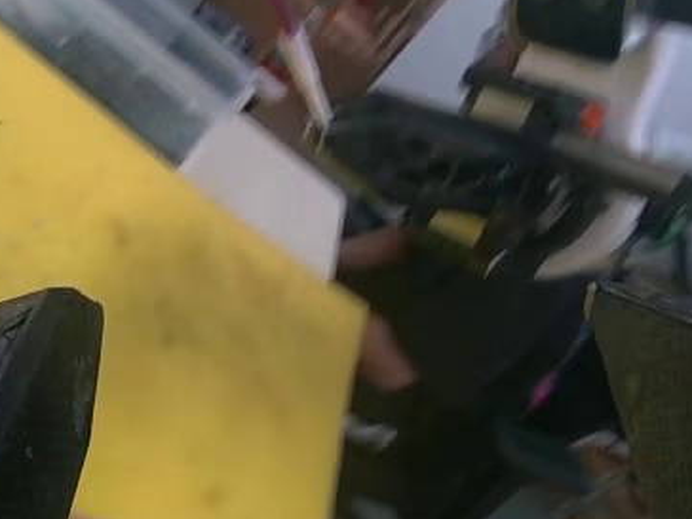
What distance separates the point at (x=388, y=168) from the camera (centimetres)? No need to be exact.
Roughly 24 centimetres from the viewpoint.
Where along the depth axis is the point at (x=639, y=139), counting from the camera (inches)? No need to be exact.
Estimated at 9 inches.
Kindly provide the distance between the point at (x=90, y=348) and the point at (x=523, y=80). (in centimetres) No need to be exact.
Roughly 18 centimetres.
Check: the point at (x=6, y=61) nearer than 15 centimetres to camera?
no
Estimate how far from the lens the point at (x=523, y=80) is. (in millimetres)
The camera is 233 millimetres from the point at (x=523, y=80).
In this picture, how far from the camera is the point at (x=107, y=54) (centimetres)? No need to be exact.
43 centimetres or so.
